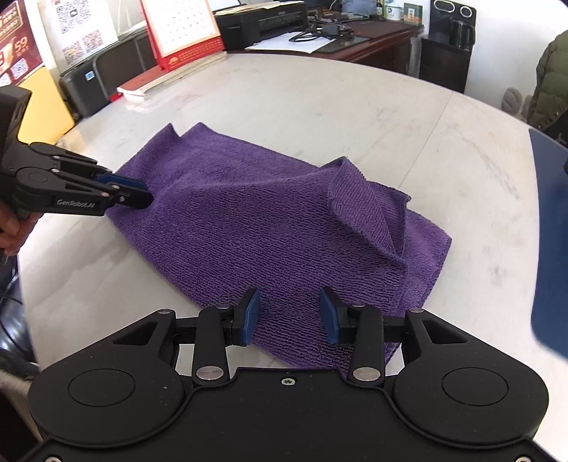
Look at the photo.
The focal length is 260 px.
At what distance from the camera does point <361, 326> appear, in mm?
It's 80 mm away.
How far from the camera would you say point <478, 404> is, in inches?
That's 1.5 in.
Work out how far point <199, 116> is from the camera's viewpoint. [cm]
I'd say 37.2 cm.
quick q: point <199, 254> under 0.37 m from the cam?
yes
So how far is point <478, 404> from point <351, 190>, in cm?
Straight line: 13.6 cm.
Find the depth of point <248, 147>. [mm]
277 mm.
